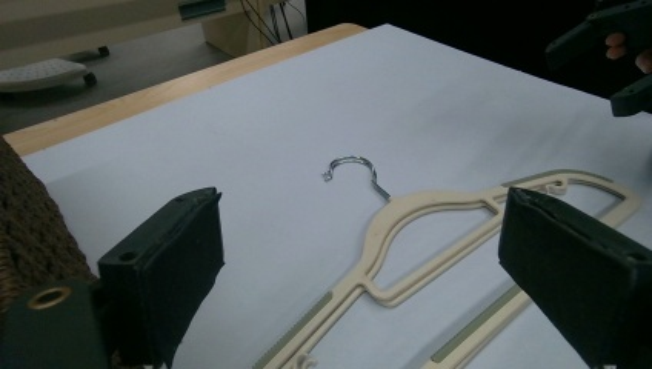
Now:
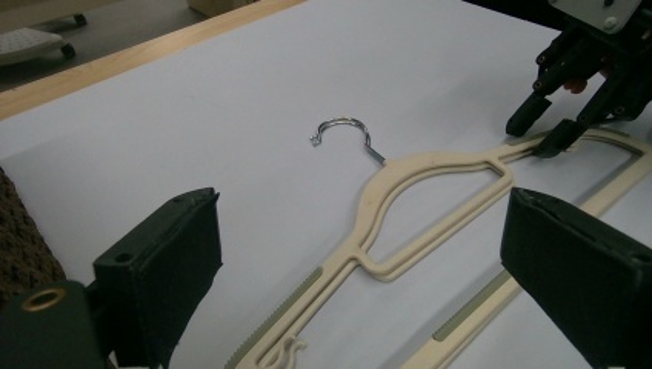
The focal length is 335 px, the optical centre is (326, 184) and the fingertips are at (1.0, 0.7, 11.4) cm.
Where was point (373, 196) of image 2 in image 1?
[379, 228]
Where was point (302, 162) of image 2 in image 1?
[313, 196]
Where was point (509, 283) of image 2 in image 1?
[504, 310]
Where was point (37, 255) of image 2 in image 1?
[82, 270]
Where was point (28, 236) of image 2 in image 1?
[75, 253]
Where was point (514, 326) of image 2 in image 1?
[506, 352]
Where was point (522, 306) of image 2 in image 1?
[514, 333]
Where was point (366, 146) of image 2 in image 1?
[373, 183]
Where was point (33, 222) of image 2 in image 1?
[75, 241]
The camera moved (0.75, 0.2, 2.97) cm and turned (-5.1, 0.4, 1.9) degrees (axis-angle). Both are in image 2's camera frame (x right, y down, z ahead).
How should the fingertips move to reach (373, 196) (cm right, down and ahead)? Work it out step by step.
In image 1: (379, 228)
Lens distortion: small
With the camera's turn undone = (379, 228) rotated by (5.1, -0.4, -1.9) degrees = (377, 196)
Parallax in x = 377 − 373 = 4 px, too small to triangulate
Depth ≈ 26.0 cm
Right of the camera = (x − centre x) × depth / focal length = (373 − 326) × 26.0 / 335 = 3.6 cm
Down from the camera = (y − centre y) × depth / focal length = (196 − 184) × 26.0 / 335 = 0.9 cm
Offset = (right, down, depth) − fingertips = (3.6, 0.9, 26.0) − (1.0, 0.7, 11.4) = (2.6, 0.2, 14.6) cm
Between the fingers? no
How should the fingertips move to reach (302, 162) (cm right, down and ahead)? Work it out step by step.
In image 1: (313, 196)
Lens distortion: small
With the camera's turn undone = (313, 196) rotated by (5.1, -0.4, -1.9) degrees = (311, 167)
Parallax in x = 311 − 302 = 9 px, too small to triangulate
Depth ≈ 29.1 cm
Right of the camera = (x − centre x) × depth / focal length = (302 − 326) × 29.1 / 335 = -2.1 cm
Down from the camera = (y − centre y) × depth / focal length = (162 − 184) × 29.1 / 335 = -1.9 cm
Offset = (right, down, depth) − fingertips = (-2.1, -1.9, 29.1) − (1.0, 0.7, 11.4) = (-3.1, -2.6, 17.7) cm
Between the fingers? no
